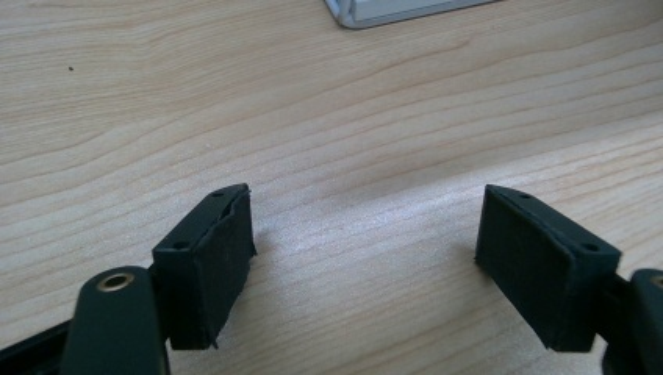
whats closer to the camera the surface at (574,266) or the surface at (157,150)
Tell me briefly. Answer: Going with the surface at (574,266).
In this picture, how far from the camera is the surface at (191,253)? [cm] Tell me briefly. Answer: 6.1 centimetres or so.
camera to the surface at (346,121) distance pls
[cm] Tell me briefly. Answer: 13.2 centimetres from the camera.
Say how much deeper the surface at (208,47) sits than the surface at (60,282). [cm] Tell me briefly. Answer: I'd say 5.1 centimetres.
How far is the surface at (257,36) from where the picture was taken? [cm] Tell me briefly. Answer: 15.6 centimetres, roughly.
How much distance lies between the surface at (208,47) and the surface at (574,266), point to point? [cm] Tell me briefly. Answer: I get 15.5 centimetres.
I'm wondering how far the surface at (191,253) is from the surface at (60,282). [cm] Tell me briefly. Answer: ~7.0 centimetres
